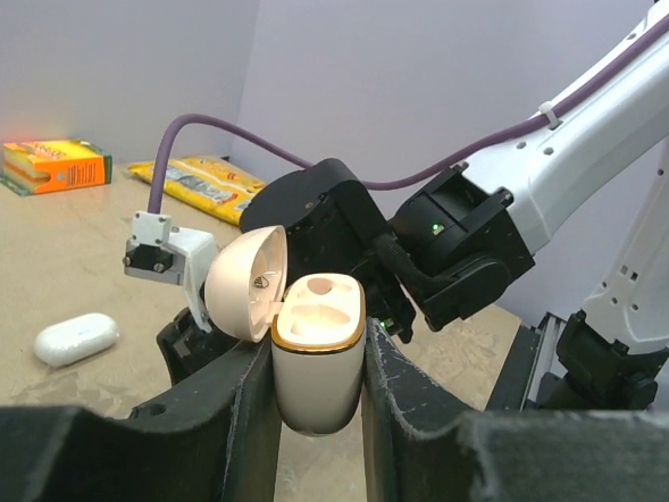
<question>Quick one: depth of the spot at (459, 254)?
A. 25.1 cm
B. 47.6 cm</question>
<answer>A.</answer>
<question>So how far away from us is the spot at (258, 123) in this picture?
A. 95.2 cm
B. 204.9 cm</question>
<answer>A.</answer>
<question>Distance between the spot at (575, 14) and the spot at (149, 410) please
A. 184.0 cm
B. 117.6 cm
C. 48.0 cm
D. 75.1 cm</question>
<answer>D.</answer>
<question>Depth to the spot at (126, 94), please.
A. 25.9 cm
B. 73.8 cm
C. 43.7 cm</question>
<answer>B.</answer>
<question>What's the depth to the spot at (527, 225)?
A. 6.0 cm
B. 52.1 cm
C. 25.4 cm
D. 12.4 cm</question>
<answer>C.</answer>
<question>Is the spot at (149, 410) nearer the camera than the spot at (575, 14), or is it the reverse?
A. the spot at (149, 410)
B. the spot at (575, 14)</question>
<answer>A.</answer>
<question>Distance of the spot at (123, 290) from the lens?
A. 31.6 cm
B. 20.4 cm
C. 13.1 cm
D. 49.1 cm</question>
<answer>D.</answer>
